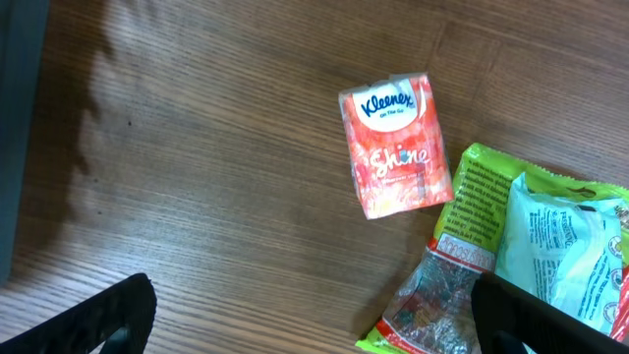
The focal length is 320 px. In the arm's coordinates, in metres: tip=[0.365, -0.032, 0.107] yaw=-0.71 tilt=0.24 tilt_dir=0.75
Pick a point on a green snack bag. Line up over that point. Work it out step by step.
Green snack bag: pixel (425, 324)
Going straight down, the gripper lands at: (309, 188)
Offset right in the picture ≈ 0.080 m
Offset up in the picture ≈ -0.090 m
Picture right, in the arm's axes = (cos(yaw), sin(yaw)) = (cos(-0.71), sin(-0.71)) = (0.758, -0.652)
Picture up, in the arm's axes = (-sin(yaw), cos(yaw)) = (0.652, 0.758)
Move = offset right · picture right + offset up · picture up = 0.080 · (0.758, -0.652) + (-0.090) · (0.652, 0.758) = (0.002, -0.120) m
New position = tip + move = (0.365, -0.032) + (0.002, -0.120) = (0.367, -0.152) m
Distance to move = √(0.002² + (-0.120)²) = 0.120 m
Already lined up (within 0.02 m)? 0.120 ≥ 0.02, so no
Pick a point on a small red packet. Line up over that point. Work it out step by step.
Small red packet: pixel (403, 181)
Going straight down, the gripper lands at: (309, 188)
Offset right in the picture ≈ 0.053 m
Offset up in the picture ≈ 0.013 m
Picture right, in the arm's axes = (cos(yaw), sin(yaw)) = (cos(-0.71), sin(-0.71)) = (0.758, -0.652)
Picture up, in the arm's axes = (-sin(yaw), cos(yaw)) = (0.652, 0.758)
Move = offset right · picture right + offset up · picture up = 0.053 · (0.758, -0.652) + 0.013 · (0.652, 0.758) = (0.049, -0.025) m
New position = tip + move = (0.365, -0.032) + (0.049, -0.025) = (0.414, -0.057) m
Distance to move = √(0.049² + (-0.025)²) = 0.055 m
Already lined up (within 0.02 m)? 0.055 ≥ 0.02, so no
